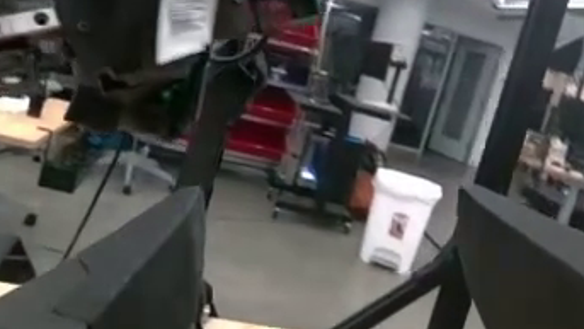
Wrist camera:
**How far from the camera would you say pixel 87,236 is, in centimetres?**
about 296.3 centimetres

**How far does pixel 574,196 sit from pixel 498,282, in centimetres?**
about 551.9 centimetres

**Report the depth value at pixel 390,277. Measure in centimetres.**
about 367.0 centimetres

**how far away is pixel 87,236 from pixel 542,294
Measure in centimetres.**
about 311.6 centimetres

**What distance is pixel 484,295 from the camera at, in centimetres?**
about 9.7 centimetres

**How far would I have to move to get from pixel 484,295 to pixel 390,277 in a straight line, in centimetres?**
about 369.2 centimetres

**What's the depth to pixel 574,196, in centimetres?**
about 500.2 centimetres

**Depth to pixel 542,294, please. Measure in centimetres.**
about 8.0 centimetres

